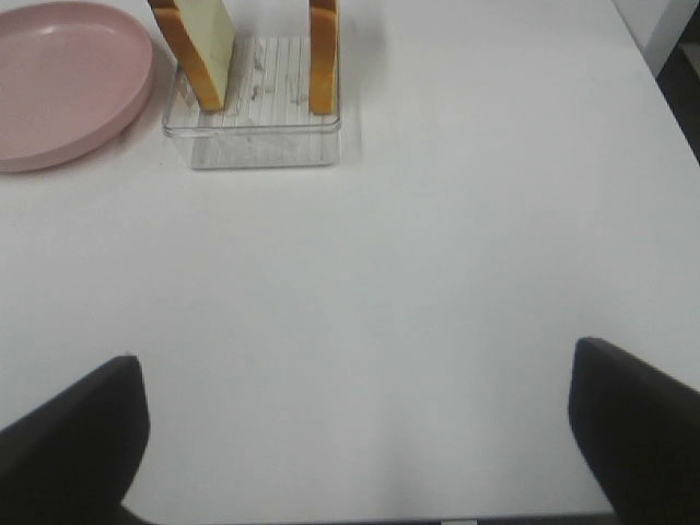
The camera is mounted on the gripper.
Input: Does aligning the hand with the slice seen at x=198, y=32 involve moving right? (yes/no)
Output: no
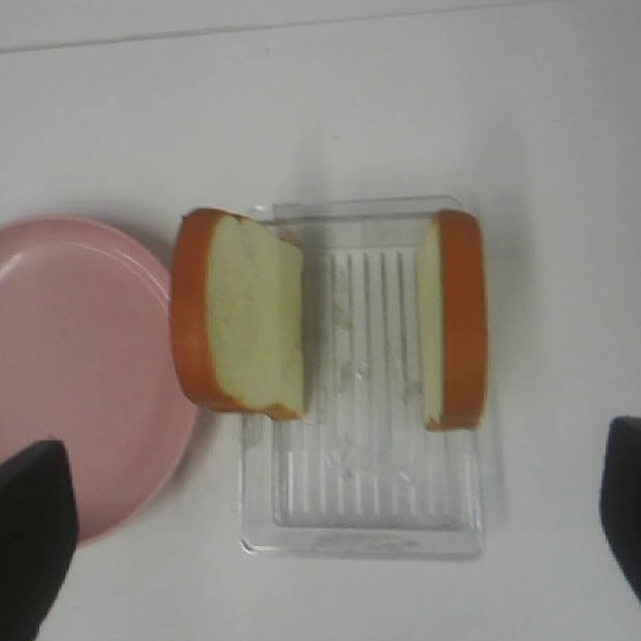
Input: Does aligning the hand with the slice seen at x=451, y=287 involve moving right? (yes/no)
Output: yes
